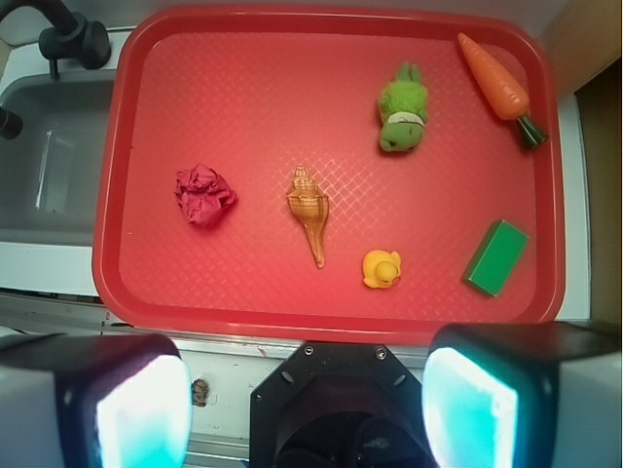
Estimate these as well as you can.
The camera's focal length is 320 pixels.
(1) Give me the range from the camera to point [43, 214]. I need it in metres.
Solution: 0.306 metres
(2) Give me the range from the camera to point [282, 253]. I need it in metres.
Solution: 0.281 metres
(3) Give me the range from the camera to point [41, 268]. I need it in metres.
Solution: 0.299 metres
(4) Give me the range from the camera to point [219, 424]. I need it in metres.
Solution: 0.273 metres
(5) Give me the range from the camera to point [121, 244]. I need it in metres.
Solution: 0.286 metres
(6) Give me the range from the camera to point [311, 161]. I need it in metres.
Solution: 0.290 metres
